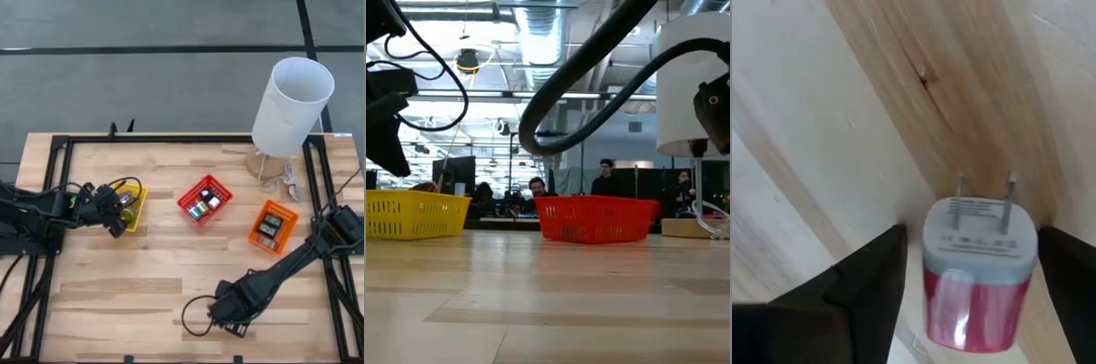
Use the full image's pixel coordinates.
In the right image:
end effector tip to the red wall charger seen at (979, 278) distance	1.1 in
